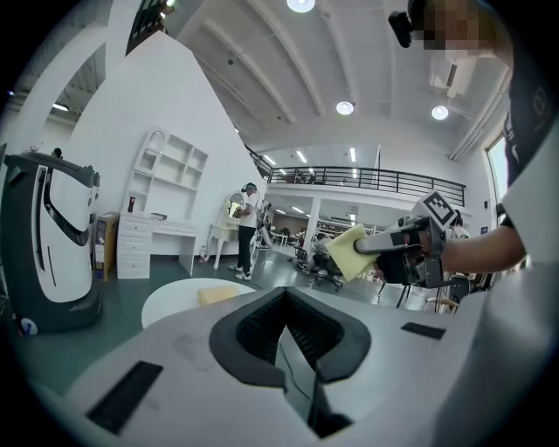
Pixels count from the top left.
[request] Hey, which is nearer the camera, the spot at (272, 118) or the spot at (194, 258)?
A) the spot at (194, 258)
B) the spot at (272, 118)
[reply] A)
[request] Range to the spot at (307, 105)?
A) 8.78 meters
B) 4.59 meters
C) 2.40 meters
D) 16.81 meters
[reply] B)
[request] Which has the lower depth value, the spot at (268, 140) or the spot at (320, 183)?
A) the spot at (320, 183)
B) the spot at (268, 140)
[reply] A)
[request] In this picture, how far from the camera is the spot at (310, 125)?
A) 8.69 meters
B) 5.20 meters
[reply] B)
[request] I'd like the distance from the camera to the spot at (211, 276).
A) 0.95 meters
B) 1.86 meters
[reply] B)
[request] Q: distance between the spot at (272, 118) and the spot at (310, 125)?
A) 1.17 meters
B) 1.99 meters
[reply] B)
